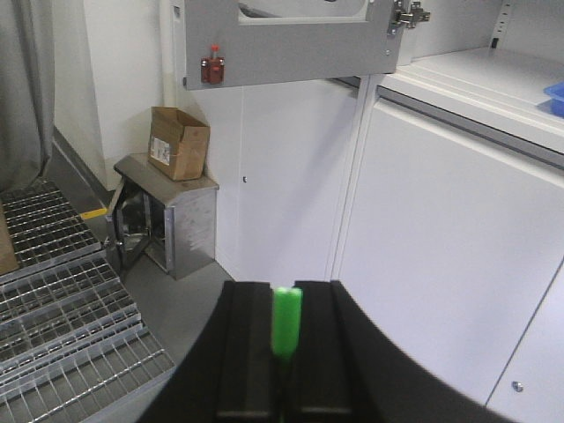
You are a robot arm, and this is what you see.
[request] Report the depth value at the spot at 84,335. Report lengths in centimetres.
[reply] 124.0
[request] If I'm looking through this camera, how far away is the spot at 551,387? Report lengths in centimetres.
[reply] 75.9
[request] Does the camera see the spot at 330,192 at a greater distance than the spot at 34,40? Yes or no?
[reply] No
